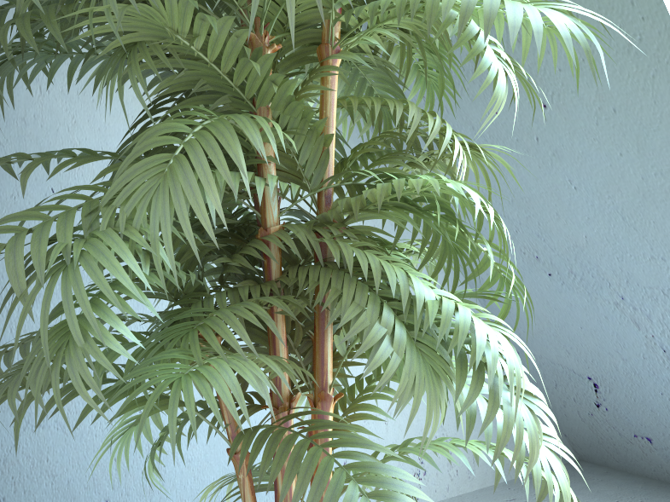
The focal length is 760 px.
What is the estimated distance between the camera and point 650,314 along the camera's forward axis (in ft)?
7.01

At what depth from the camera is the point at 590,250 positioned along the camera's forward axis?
7.00ft

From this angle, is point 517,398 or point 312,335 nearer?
point 517,398

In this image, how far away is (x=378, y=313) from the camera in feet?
2.96

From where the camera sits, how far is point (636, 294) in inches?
83.6

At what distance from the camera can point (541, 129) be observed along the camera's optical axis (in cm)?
196

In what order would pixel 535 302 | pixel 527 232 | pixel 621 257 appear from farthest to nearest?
pixel 535 302
pixel 527 232
pixel 621 257

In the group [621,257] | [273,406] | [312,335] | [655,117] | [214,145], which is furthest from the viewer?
[621,257]

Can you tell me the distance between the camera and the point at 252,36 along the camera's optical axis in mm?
993

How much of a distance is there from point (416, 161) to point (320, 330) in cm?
32

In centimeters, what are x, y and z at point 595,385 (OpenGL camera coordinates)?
(89, -46, -257)

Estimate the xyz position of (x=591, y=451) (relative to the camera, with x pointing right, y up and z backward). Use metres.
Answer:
(0.99, -0.77, -2.89)

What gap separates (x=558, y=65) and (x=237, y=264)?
3.64ft

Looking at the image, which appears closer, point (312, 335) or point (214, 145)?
point (214, 145)

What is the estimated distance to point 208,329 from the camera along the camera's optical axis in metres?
0.86

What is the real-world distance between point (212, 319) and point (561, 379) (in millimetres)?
2087

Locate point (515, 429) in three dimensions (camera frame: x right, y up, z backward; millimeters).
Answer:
(230, -228, -954)

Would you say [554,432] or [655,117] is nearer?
[554,432]

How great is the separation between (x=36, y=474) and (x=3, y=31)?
1.38 metres

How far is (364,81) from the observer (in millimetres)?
1302

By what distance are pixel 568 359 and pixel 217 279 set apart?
1.77 meters

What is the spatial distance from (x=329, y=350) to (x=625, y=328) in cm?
148

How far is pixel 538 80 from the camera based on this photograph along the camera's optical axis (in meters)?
1.85
